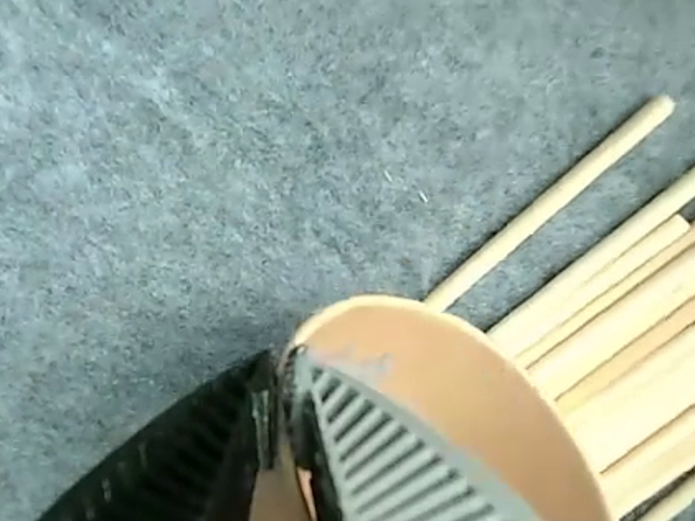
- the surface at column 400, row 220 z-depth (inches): 7
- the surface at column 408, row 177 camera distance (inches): 7
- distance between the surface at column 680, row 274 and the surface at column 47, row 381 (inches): 7
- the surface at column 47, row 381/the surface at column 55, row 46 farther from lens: surface at column 47, row 381
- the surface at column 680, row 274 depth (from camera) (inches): 7
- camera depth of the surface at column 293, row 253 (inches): 8
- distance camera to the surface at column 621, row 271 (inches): 8
